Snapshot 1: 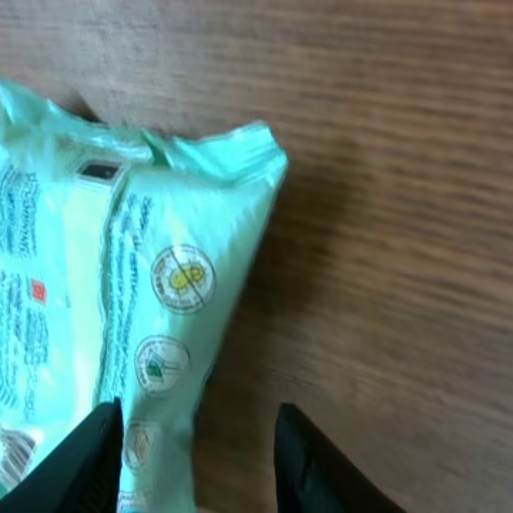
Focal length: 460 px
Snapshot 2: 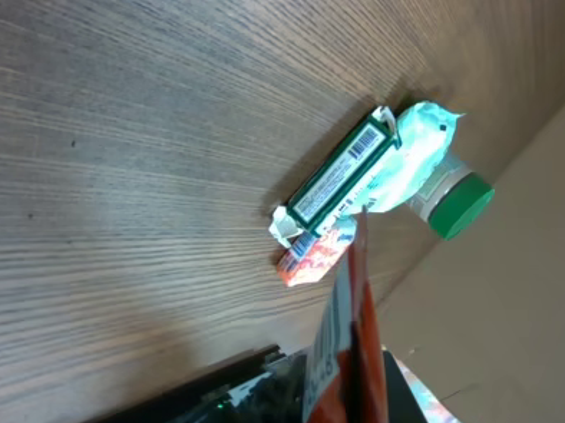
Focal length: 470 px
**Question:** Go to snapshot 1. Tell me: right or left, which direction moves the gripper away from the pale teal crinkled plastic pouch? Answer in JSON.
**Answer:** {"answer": "right"}

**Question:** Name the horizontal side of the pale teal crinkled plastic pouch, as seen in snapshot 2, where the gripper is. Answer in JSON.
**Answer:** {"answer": "left"}

